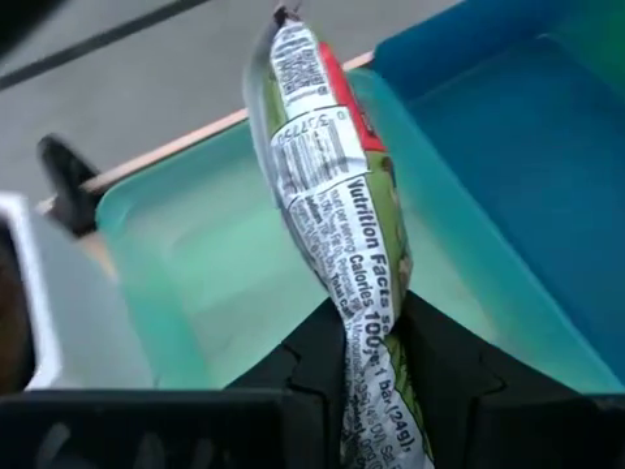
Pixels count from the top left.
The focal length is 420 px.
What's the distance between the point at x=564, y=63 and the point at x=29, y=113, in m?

1.596 m or so.

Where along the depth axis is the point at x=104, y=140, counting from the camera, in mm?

1343 mm or so.

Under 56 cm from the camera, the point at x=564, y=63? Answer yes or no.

Yes

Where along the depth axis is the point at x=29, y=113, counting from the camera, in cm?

I'd estimate 142.6 cm.

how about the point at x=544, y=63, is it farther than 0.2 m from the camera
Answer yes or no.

Yes

